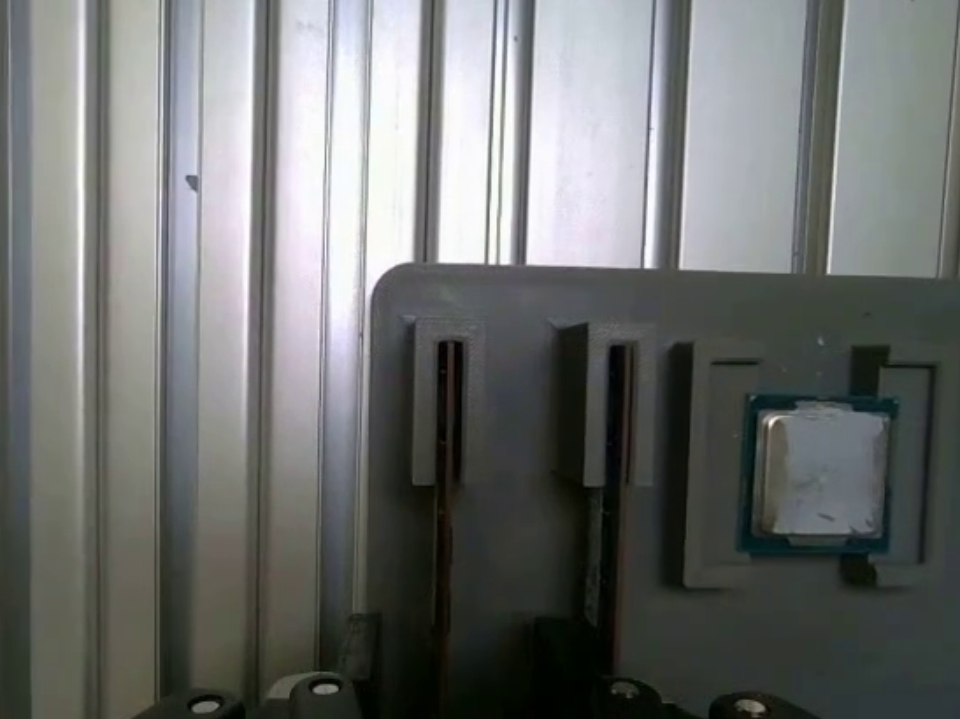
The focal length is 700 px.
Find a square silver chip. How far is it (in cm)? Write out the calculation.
Pixel: (820, 484)
Opposite edges: (817, 542), (825, 401)
Span in the image = √((825 − 817)² + (542 − 401)²) = 141 px
Real span ≈ 3.3 cm
Depth = focal length × real span / span in the image = 700 × 3.3 / 141 = 16.4 cm
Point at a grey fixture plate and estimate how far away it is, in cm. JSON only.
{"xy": [862, 642], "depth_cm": 17.3}
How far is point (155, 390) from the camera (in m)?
0.17
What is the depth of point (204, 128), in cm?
16.4
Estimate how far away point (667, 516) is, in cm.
16.7
